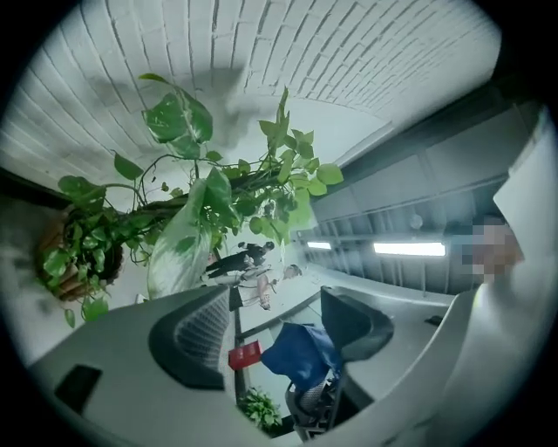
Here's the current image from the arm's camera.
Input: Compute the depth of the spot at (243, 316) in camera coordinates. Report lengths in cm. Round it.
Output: 340 cm
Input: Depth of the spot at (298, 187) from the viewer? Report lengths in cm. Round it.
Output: 79 cm
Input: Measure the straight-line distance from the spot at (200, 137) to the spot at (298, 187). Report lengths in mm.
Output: 601 mm
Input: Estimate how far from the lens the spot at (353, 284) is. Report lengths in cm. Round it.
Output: 294 cm
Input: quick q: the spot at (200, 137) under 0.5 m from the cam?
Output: yes
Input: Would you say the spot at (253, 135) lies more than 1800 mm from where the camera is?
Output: no
